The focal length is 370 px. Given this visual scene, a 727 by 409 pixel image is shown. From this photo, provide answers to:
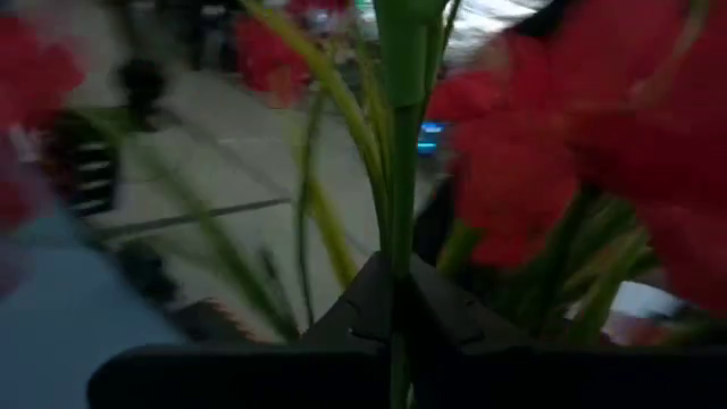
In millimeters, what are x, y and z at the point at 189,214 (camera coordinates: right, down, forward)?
(-968, 34, 2006)

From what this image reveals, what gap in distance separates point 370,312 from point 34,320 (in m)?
0.442

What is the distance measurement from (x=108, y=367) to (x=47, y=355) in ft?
1.368

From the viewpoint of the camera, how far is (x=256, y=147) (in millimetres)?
3197

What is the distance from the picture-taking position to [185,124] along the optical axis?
3.017m

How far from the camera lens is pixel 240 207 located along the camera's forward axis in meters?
2.166

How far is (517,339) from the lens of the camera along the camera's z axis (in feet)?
0.198

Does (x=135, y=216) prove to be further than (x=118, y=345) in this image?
Yes

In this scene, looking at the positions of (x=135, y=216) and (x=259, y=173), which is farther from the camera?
(x=259, y=173)

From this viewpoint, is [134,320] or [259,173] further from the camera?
[259,173]

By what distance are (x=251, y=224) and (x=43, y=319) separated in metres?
1.713

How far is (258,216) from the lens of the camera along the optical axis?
2.144m

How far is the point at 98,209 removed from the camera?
0.795 metres

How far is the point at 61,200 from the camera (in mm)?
514

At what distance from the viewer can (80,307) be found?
0.385 metres

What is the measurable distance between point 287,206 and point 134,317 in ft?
6.781

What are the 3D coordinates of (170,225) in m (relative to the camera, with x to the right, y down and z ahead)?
(-0.998, 0.090, 1.873)
